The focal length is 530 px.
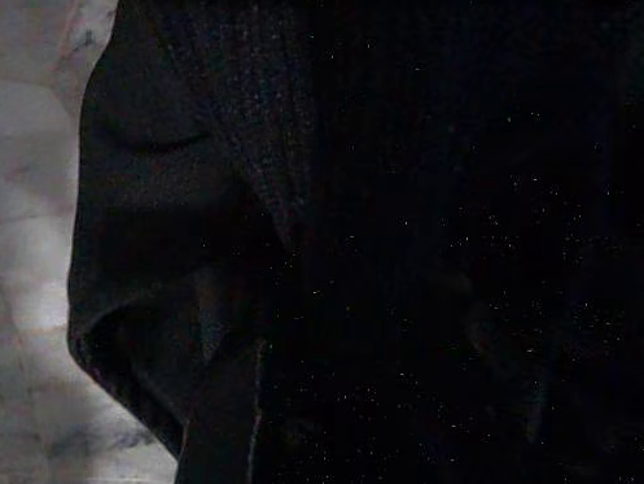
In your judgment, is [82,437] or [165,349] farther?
[82,437]

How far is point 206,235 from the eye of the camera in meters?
0.09

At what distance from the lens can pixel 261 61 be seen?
0.183 feet

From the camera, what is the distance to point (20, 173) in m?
0.68

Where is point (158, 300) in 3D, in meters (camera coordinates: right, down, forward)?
(-0.033, 0.012, 0.103)

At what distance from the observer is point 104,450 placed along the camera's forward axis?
614mm

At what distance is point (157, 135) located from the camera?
0.10 metres

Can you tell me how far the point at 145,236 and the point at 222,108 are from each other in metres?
0.05

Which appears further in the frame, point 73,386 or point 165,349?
point 73,386

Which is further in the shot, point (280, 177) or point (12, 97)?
point (12, 97)

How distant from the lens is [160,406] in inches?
4.66

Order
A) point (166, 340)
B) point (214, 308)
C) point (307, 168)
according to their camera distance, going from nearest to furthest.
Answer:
point (307, 168) < point (214, 308) < point (166, 340)

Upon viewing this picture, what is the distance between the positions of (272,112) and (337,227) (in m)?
0.01

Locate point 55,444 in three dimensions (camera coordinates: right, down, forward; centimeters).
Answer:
(-31.8, 24.0, 60.6)

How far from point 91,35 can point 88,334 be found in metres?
0.77

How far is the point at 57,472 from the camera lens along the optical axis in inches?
23.58

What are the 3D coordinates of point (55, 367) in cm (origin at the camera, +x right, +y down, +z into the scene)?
(-32.9, 15.5, 62.7)

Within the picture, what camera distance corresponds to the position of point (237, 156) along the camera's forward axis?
0.202 feet

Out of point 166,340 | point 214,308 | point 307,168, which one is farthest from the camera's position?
point 166,340

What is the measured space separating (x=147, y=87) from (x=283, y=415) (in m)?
0.07

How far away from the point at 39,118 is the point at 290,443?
2.566 feet

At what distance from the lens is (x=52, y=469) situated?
1.964 feet

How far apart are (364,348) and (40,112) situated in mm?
782
